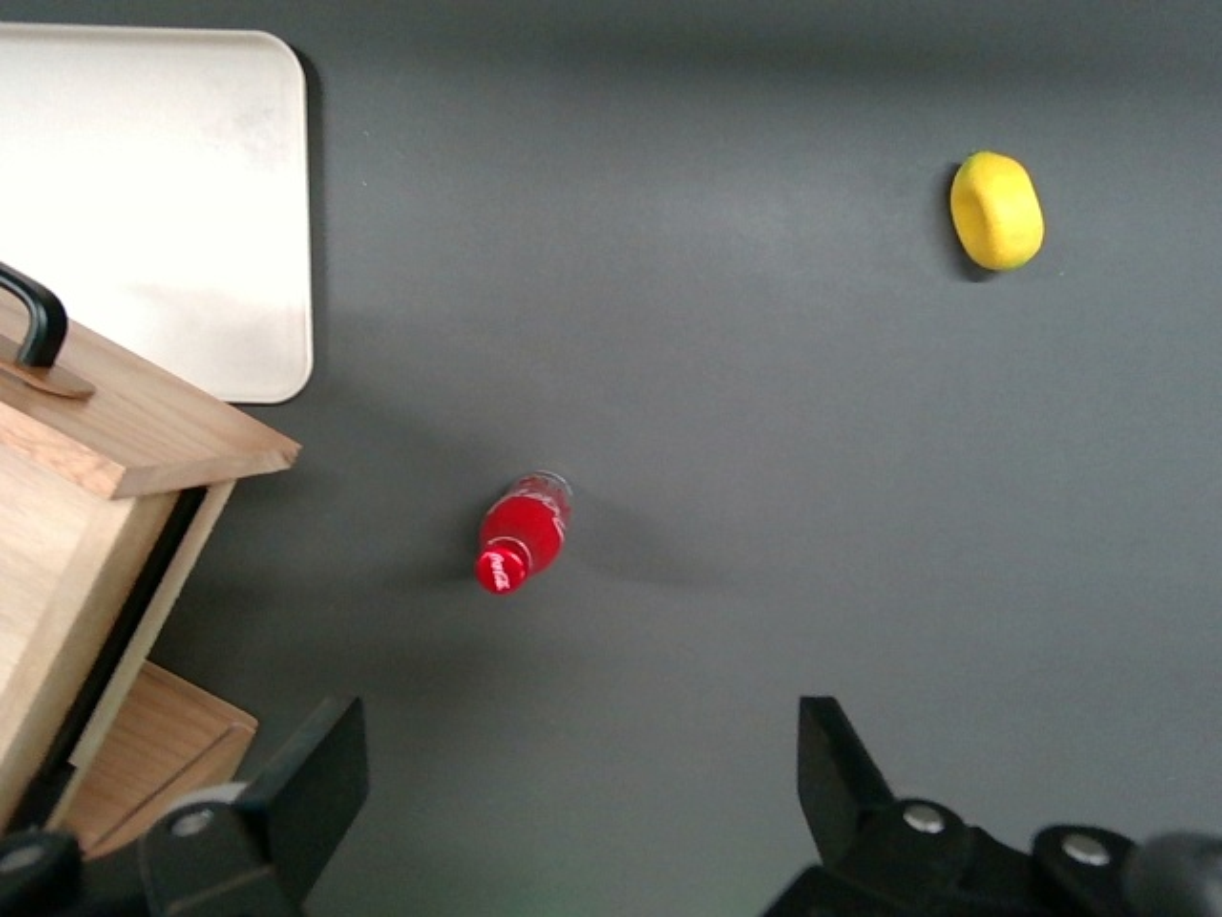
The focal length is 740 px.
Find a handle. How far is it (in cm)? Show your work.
Position in the image: (48, 319)
Opposite edges: (29, 278), (47, 366)
Size in the image = sqrt((47 - 29)**2 + (366 - 278)**2) = 90 px
True size ~ 3.7 cm
Depth = focal length * true size / size in the image = 740 * 3.7 / 90 = 30.4 cm
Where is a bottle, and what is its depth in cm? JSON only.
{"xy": [524, 524], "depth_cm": 44.5}
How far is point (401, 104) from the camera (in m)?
0.55
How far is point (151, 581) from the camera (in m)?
0.35
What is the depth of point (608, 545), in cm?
59.1
